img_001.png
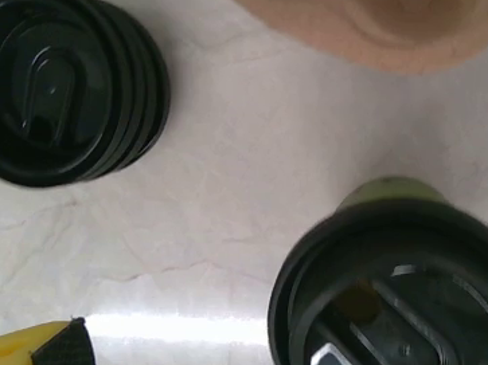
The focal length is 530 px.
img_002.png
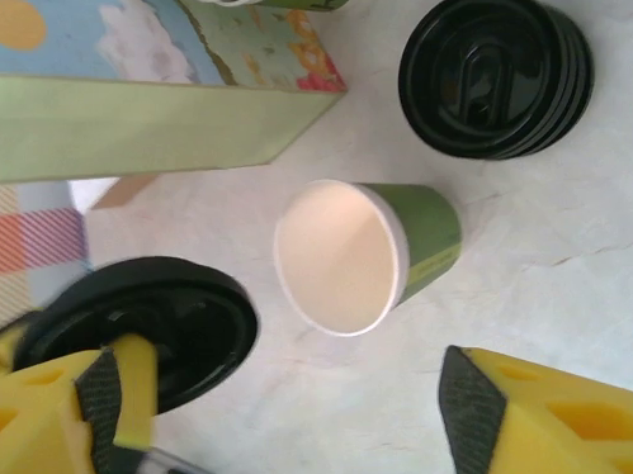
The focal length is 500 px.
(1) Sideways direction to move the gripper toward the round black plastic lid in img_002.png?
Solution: Left
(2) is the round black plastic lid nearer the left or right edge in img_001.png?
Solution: Left
